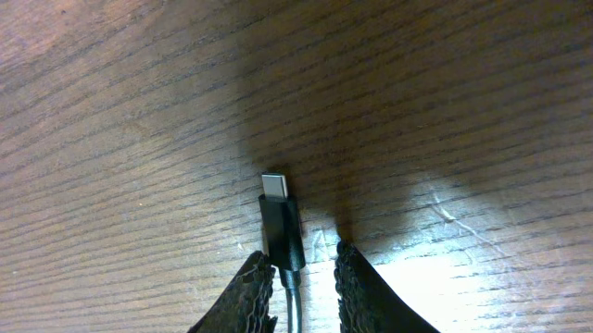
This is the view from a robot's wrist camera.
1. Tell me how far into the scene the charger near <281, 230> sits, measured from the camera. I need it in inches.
About 3.5 in.
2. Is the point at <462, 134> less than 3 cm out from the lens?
no
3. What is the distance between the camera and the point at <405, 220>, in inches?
Depth: 3.4 in.
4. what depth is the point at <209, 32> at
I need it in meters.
0.078 m, roughly.
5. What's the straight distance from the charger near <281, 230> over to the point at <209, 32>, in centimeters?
Roughly 5.8 cm.
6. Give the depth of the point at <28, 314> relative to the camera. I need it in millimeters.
Around 147 mm.
